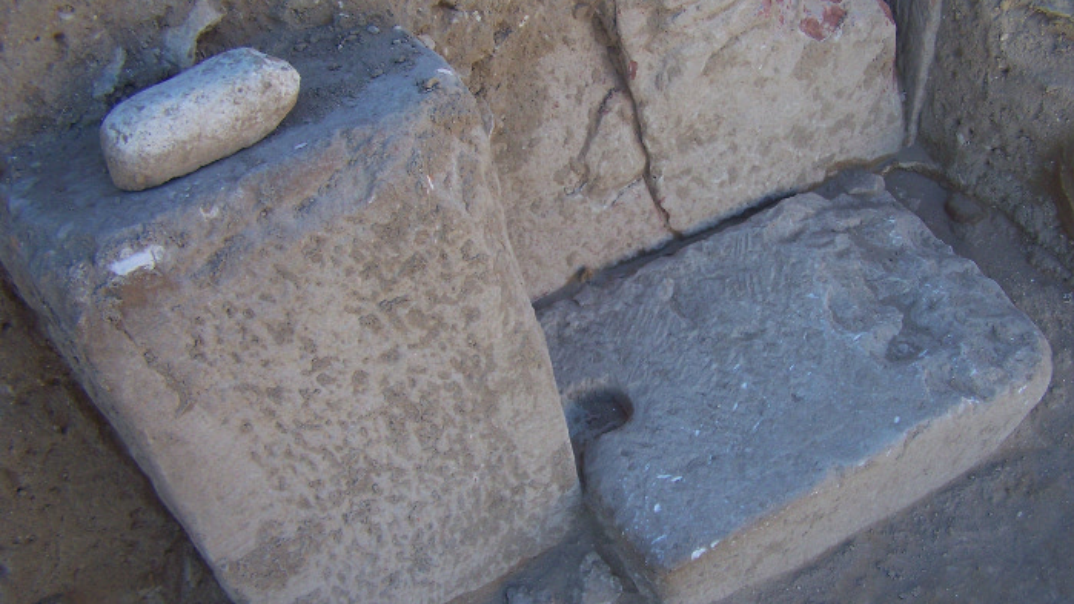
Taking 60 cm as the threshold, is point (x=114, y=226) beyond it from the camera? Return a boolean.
True

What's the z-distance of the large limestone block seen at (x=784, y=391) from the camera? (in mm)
1633 mm

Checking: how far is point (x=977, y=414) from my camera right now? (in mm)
1646 mm

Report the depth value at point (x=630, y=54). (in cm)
174.3 cm

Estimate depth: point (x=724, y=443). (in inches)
63.0 in

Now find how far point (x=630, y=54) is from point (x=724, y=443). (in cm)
56.9 cm

